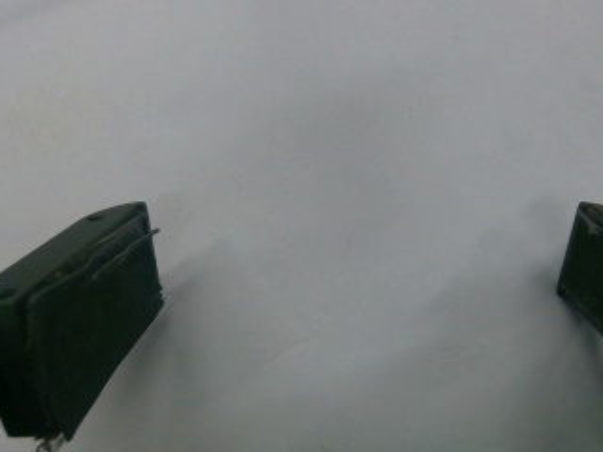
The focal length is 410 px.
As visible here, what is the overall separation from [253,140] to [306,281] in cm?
4.5

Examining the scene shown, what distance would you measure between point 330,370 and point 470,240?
0.05 m

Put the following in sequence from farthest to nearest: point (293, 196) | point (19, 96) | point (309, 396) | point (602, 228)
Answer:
point (19, 96), point (293, 196), point (309, 396), point (602, 228)

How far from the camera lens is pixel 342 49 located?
5.11 inches

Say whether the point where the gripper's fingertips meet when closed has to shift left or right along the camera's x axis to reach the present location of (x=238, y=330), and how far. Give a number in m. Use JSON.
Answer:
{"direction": "left", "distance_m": 0.033}

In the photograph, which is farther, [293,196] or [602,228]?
[293,196]

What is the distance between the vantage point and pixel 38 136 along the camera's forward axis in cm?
12.7

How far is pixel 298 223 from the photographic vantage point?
0.11 metres

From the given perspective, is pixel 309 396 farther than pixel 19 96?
No

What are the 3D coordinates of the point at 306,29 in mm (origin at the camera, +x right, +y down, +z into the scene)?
(2, -65, 135)

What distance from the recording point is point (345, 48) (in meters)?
0.13

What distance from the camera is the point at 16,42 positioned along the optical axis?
145 mm

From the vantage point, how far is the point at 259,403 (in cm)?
8.9

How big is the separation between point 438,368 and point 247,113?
8.6cm

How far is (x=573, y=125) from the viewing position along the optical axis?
109mm

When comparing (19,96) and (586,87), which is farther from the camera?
(19,96)

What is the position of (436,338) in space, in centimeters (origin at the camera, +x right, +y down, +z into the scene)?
(3.0, 2.5, 9.0)

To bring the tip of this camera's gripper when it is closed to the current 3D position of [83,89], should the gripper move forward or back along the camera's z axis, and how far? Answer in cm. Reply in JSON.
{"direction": "forward", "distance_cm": 2.3}

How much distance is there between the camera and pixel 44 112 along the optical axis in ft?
0.43

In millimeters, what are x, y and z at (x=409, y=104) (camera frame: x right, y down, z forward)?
(32, -36, 118)

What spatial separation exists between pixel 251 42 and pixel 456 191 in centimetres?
8.2

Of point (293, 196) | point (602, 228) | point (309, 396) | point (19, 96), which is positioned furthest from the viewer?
point (19, 96)

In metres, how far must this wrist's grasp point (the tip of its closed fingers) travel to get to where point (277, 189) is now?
0.03

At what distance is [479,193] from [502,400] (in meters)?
0.05

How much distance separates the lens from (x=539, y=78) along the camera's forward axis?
4.62 inches

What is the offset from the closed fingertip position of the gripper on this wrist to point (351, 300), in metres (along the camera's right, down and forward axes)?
(-0.006, 0.016, -0.015)

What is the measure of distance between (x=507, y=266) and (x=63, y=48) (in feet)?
0.51
